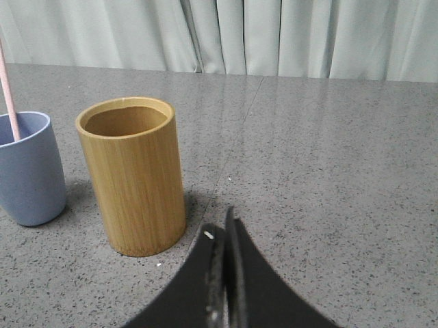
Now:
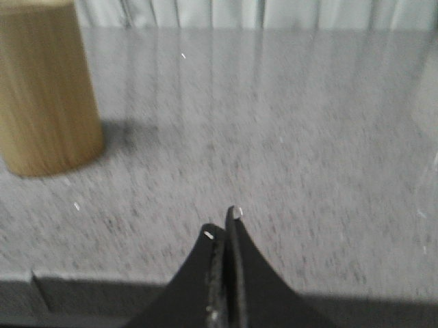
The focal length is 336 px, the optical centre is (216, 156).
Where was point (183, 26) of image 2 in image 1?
[250, 74]
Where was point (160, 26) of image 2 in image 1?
[229, 74]
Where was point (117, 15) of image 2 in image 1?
[190, 62]
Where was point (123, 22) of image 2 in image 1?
[195, 69]
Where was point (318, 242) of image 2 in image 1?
out of view
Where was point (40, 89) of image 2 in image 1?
[145, 194]
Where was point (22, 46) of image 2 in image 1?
[137, 167]
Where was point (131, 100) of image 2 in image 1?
[206, 168]
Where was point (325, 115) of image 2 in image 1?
[391, 202]
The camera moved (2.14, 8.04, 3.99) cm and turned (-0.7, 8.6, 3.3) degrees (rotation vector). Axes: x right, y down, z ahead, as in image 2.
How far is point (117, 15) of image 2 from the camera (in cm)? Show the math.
Same point in image 1: (190, 62)
Lens distortion: small
With the camera's turn undone = (190, 62) rotated by (0.7, -8.6, -3.3) degrees = (132, 58)
Parallax in y = 58 - 15 = 43 px
Pixels from centre = 58 - 156 = -98 px
Depth = (focal length * move down - pixels from centre * move ahead) / parallax = (336 * 8.04 - (-98) * 3.99) / 43 = (2701.44 - (-391.02)) / 43 = 3092.46 / 43 = 71.9 cm
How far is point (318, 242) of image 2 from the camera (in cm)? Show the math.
Same point in image 1: out of view, so can't triangulate
Estimated depth ≈ 20.9 cm
